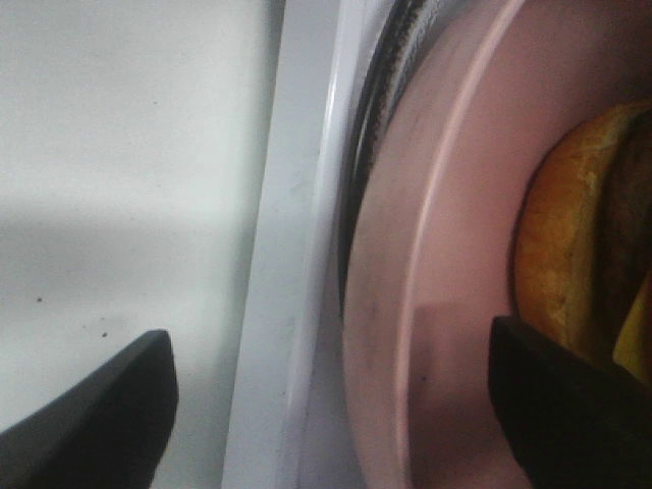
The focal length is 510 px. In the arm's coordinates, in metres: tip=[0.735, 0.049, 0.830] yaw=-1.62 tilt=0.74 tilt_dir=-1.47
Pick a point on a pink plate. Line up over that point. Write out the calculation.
Pink plate: pixel (517, 70)
Spot straight below the gripper: (327, 358)
Offset right in the image ≈ 0.082 m
Offset up in the image ≈ 0.067 m
Image right, in the arm's axes = (cos(yaw), sin(yaw)) = (cos(-1.62), sin(-1.62)) = (-0.049, -0.999)
Image up, in the arm's axes = (-sin(yaw), cos(yaw)) = (0.999, -0.049)
Move = offset right × image right + offset up × image up = 0.082 × (-0.049, -0.999) + 0.067 × (0.999, -0.049) = (0.063, -0.085) m
Target = tip + move = (0.735, 0.049) + (0.063, -0.085) = (0.798, -0.036) m
Length of the move = √(0.063² + (-0.085)²) = 0.106 m
Lined up before the move (within 0.02 m)? 0.106 ≥ 0.02, so no
